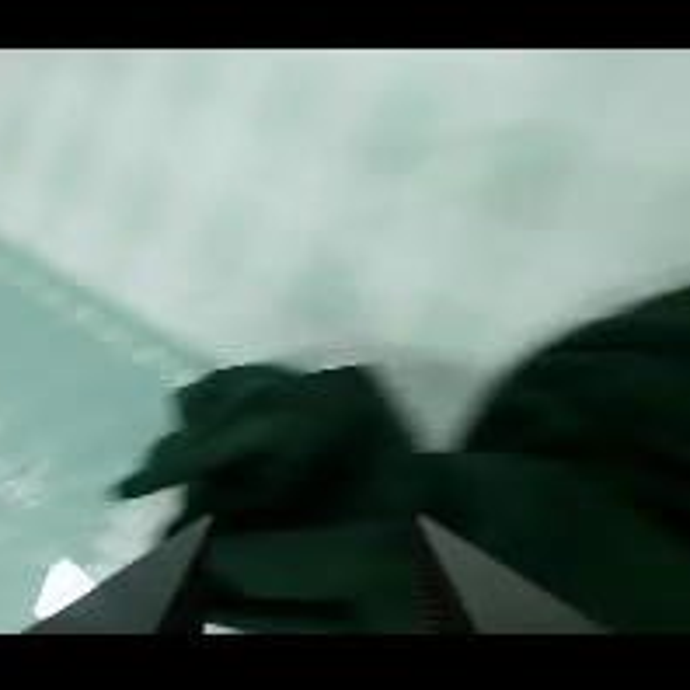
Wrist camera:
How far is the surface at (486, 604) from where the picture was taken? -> 14.4 cm
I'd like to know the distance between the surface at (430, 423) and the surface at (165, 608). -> 21.1 cm
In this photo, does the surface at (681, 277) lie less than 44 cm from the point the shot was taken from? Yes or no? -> yes
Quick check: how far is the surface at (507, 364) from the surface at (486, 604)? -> 19.4 cm
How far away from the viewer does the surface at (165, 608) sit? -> 14.5 cm
